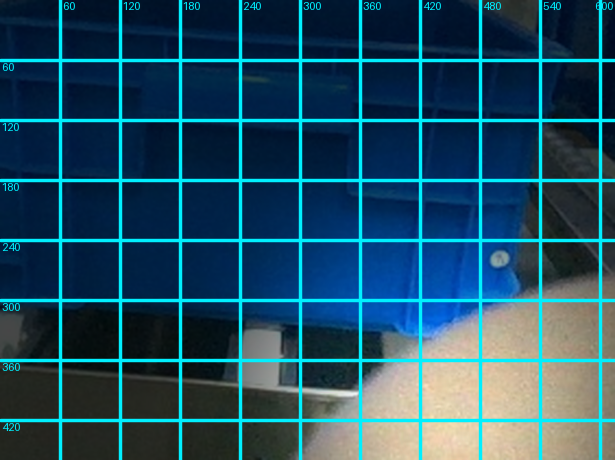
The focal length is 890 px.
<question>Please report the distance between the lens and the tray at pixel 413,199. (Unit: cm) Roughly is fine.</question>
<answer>around 47 centimeters</answer>
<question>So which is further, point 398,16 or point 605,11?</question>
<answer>point 605,11</answer>
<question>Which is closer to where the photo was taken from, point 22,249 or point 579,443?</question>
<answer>point 579,443</answer>
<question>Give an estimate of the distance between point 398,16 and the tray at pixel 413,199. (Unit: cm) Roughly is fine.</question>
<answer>around 40 centimeters</answer>
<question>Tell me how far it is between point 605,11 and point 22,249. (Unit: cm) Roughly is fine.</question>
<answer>around 75 centimeters</answer>
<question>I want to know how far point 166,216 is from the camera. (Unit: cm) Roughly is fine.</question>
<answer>around 48 centimeters</answer>
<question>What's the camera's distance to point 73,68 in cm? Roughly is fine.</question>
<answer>around 45 centimeters</answer>
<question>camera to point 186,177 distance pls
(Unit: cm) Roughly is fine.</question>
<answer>around 48 centimeters</answer>
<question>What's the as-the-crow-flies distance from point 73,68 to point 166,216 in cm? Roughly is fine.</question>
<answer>around 9 centimeters</answer>
